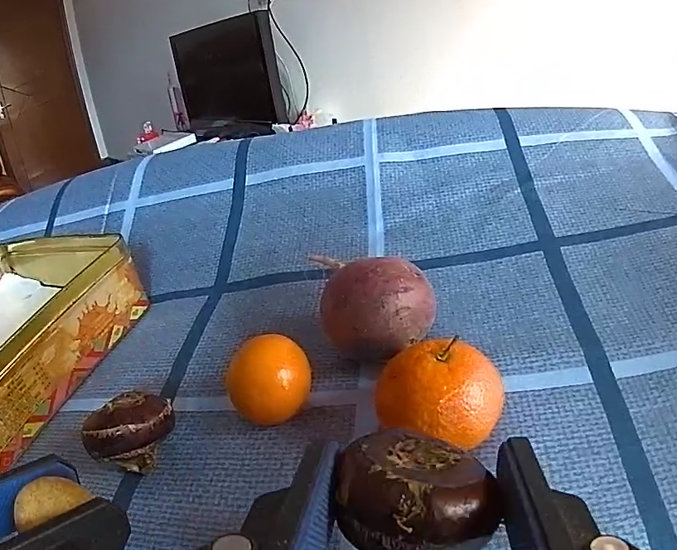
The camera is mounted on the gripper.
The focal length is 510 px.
- Which is the far one, the dark purple-brown fruit at (416, 499) or pixel (157, 355)?
- Pixel (157, 355).
- Are the camera and pixel (118, 98) less than 5 metres apart? Reply YES or NO.
- YES.
- How far is pixel (163, 41) from me, looking through this camera? Round it.
- About 2.5 metres.
- Which one is farther, camera-wise: pixel (582, 458) or pixel (79, 90)?
- Pixel (79, 90).
- Pixel (74, 73) to the dark purple-brown fruit at (416, 499), how far? Round it.
- About 4.8 metres.
- Tell me the distance between the camera and pixel (150, 45). Round it.
- About 2.7 metres.
- How far would I have to move to get from pixel (150, 45) to pixel (582, 458) in a straight line? Round it.
- About 3.2 metres.
- Checking: how far is pixel (74, 73) from my camera right now? Round it.
- About 3.8 metres.
